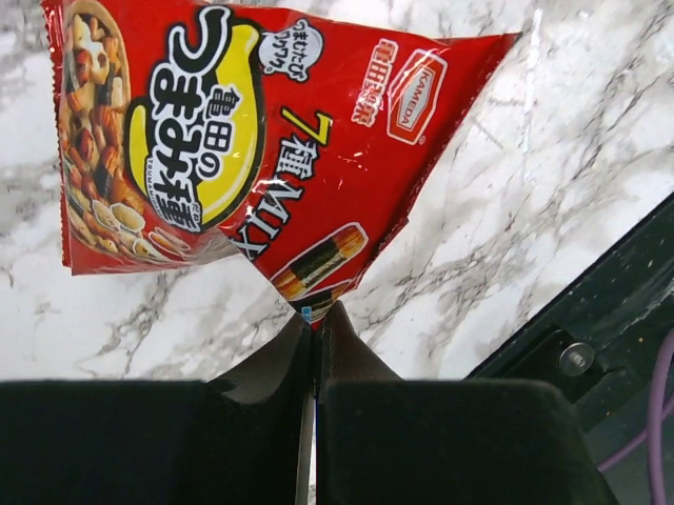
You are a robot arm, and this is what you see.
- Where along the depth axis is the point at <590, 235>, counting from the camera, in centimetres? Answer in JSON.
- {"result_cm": 31.5}
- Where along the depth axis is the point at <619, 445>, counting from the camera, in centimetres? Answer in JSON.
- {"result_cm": 37.4}
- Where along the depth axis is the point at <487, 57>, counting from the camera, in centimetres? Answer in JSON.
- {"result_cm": 9.3}
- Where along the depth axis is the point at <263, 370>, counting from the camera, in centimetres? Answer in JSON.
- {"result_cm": 8.4}
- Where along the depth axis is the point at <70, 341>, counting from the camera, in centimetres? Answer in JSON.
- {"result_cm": 29.9}
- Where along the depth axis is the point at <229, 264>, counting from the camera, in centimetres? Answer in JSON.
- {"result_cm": 29.4}
